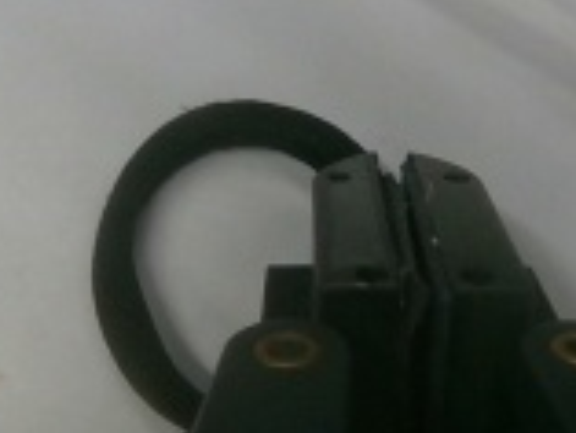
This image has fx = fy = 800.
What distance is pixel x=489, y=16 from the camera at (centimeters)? The distance from the camera to pixel x=489, y=16 is 13 cm.
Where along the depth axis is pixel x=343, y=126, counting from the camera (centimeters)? The camera is separated from pixel x=343, y=126 by 13 cm.
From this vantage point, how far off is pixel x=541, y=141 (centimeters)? Along the camera's viewing axis, pixel x=541, y=141 is 12 cm out.
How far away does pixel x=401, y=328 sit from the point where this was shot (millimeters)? The range from the camera to pixel x=401, y=328 is 79 mm.
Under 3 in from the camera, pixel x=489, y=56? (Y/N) N.
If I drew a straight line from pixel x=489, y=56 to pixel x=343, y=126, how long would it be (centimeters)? The actual distance between pixel x=489, y=56 and pixel x=343, y=126 is close to 3 cm.
